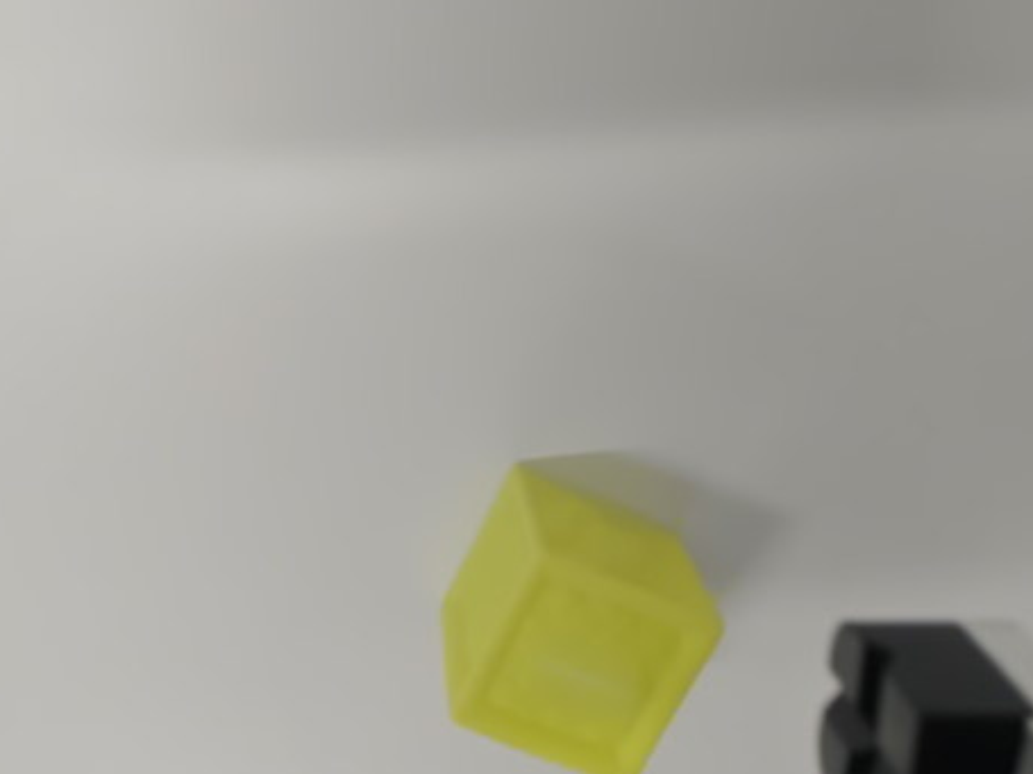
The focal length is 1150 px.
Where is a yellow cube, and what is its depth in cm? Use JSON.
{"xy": [582, 620], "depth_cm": 30.0}
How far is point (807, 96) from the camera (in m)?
0.309
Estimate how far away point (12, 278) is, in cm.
32.5
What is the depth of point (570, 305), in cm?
32.7
